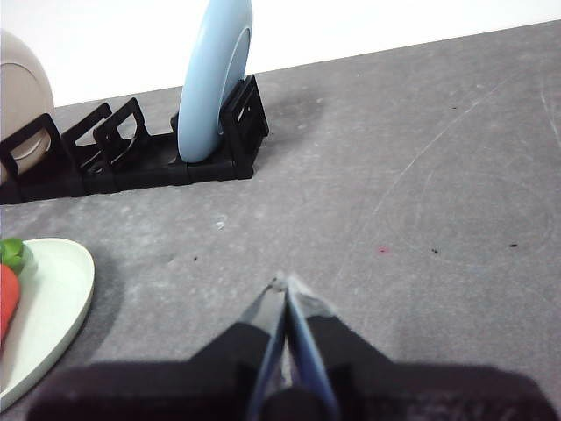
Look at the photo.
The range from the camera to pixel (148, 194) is 45.5 centimetres.
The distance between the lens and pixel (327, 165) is 42.4 centimetres.
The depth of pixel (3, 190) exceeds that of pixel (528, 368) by 29.2 centimetres.
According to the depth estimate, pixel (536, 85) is 46.5 centimetres from the camera.
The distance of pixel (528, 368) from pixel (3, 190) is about 57.7 centimetres.
